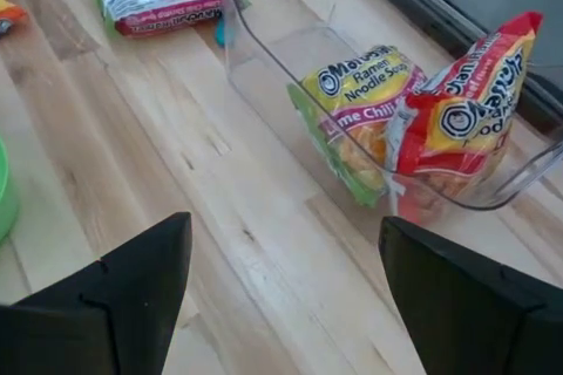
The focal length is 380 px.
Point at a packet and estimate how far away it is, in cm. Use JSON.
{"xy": [448, 128], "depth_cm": 22.7}
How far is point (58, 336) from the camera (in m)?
0.04
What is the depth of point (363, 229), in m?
0.30
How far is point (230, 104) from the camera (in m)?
0.35
